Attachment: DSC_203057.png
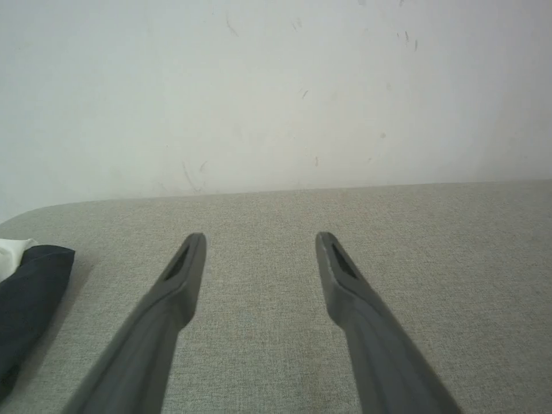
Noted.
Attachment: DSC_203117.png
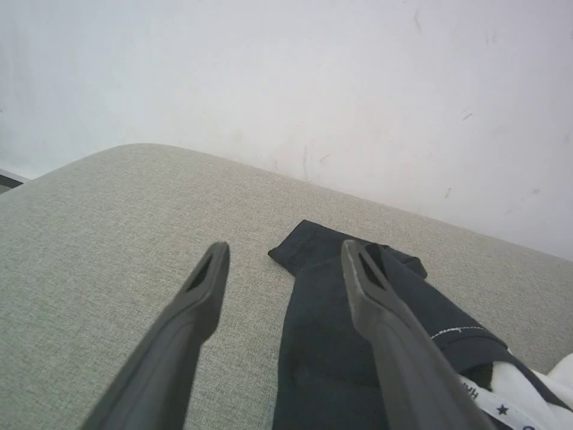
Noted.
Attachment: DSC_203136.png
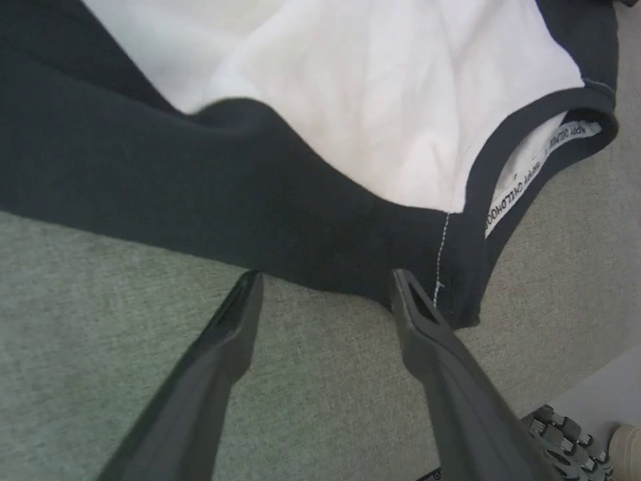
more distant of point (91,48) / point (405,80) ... Point (405,80)
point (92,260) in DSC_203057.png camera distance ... 0.319 m
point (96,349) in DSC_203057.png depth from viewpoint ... 0.226 m
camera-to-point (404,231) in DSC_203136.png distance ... 0.139 m
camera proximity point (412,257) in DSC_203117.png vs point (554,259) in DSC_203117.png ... Point (412,257) in DSC_203117.png
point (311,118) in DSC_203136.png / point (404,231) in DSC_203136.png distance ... 0.060 m
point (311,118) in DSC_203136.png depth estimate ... 0.123 m
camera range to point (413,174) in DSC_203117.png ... 0.517 m
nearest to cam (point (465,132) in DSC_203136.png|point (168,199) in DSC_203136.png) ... Point (168,199) in DSC_203136.png
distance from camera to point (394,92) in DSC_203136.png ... 0.139 m
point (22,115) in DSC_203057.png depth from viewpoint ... 0.492 m
